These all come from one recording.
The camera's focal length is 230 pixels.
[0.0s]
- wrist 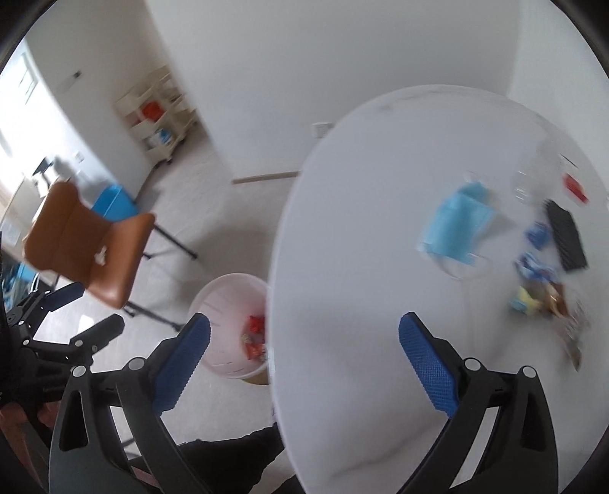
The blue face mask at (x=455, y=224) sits 25.4 cm from the camera.
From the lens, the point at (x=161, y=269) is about 131.2 cm away.
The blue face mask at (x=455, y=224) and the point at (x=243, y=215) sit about 127.1 cm from each other.
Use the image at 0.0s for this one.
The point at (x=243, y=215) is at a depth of 138.2 cm.
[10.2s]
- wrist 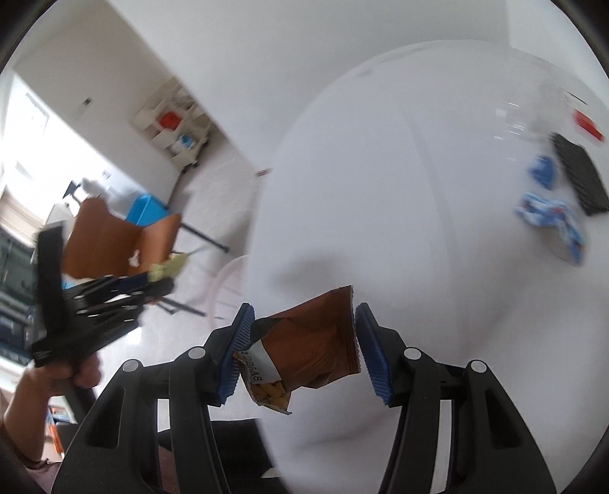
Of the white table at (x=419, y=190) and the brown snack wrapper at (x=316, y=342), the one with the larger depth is the white table.
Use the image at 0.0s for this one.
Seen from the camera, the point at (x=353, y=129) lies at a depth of 42.2 cm.
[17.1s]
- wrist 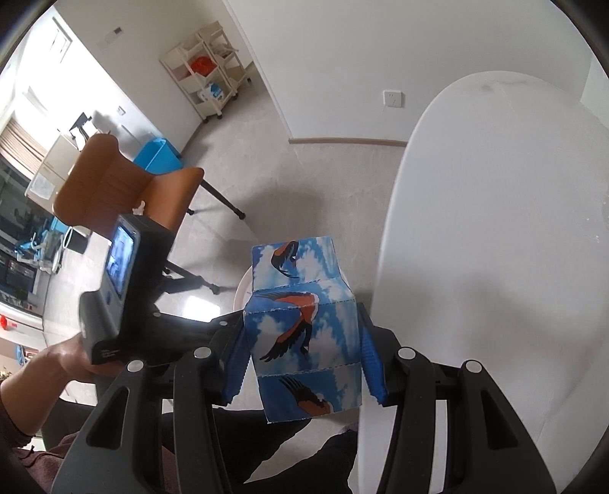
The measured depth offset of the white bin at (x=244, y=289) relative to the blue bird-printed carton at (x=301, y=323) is 41.6 cm.
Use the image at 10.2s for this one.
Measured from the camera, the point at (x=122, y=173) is 149.4 cm away.
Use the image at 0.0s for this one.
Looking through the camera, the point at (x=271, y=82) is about 88.4 cm away.
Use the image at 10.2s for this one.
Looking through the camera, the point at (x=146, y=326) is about 145.7 cm away.
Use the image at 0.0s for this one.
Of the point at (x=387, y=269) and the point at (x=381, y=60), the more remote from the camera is the point at (x=381, y=60).
